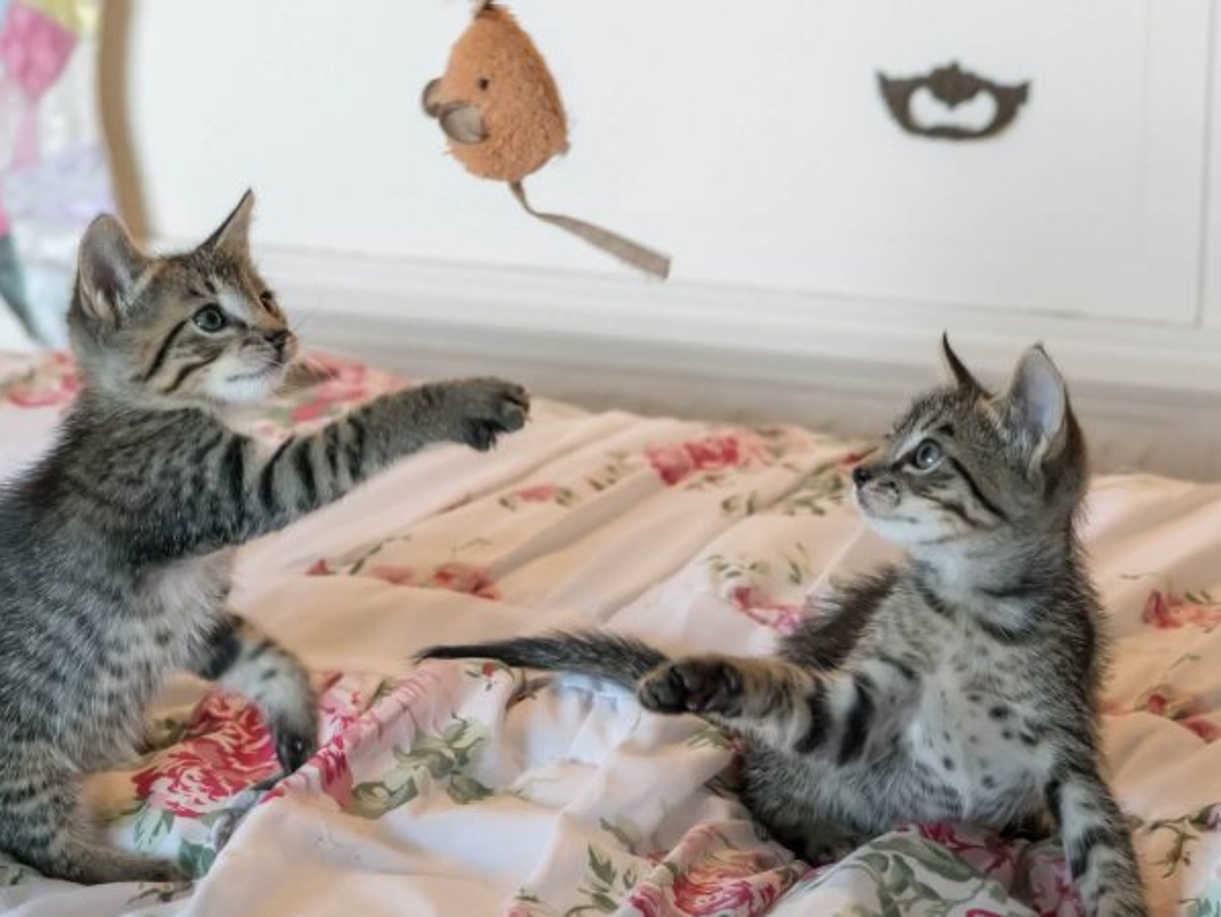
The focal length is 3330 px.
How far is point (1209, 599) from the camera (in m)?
1.586
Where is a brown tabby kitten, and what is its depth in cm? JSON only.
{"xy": [101, 560], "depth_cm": 142.0}
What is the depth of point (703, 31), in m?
1.906
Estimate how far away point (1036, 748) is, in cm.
132.9
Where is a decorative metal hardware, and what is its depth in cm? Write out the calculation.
Pixel: (952, 97)
Endpoints: (881, 94), (1023, 103)
Size in the image = √((1023 - 881)² + (103 - 94)²) = 142 px
True size ≈ 8.0 cm
Depth = focal length · true size / size in the image = 3330 · 8.0 / 142 = 187.6 cm
